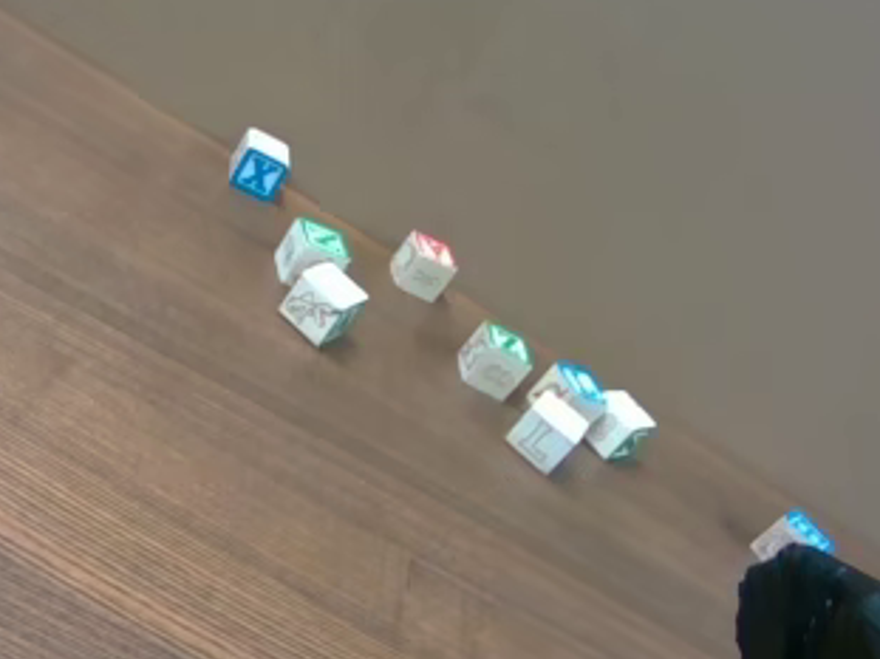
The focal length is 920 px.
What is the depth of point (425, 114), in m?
0.607
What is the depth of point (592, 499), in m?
0.519
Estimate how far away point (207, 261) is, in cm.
49.8
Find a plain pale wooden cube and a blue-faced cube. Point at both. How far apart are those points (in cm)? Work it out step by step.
Plain pale wooden cube: at (550, 428), depth ~ 50.3 cm
Blue-faced cube: at (258, 156), depth ~ 58.4 cm
Gap across the image ~ 22.9 cm
Depth gap = 58.4 - 50.3 = 8.1 cm
Total distance = sqrt(gap across the image**2 + depth gap**2) = sqrt(22.9**2 + 8.1**2) = 24.3 cm
